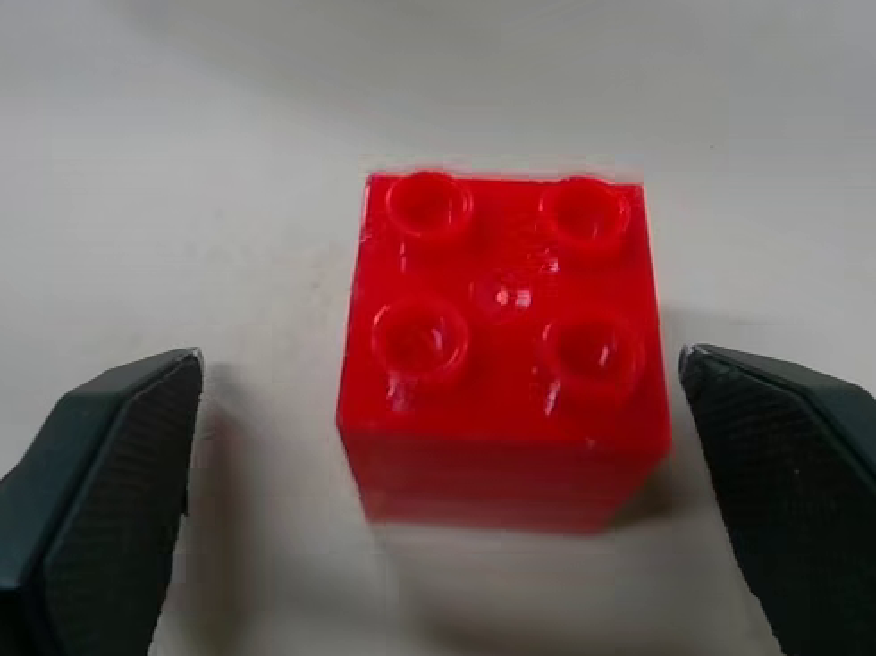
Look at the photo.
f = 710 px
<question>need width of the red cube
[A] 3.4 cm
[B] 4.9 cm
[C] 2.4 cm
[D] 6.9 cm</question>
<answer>A</answer>
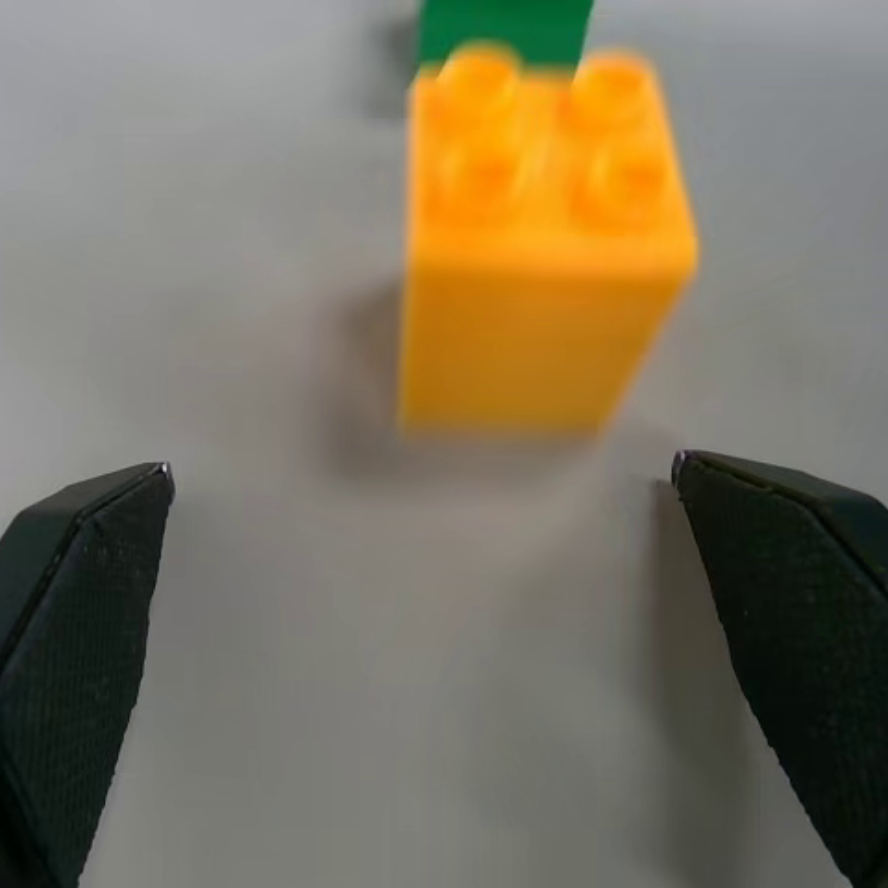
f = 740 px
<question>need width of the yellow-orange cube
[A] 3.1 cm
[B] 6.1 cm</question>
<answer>A</answer>
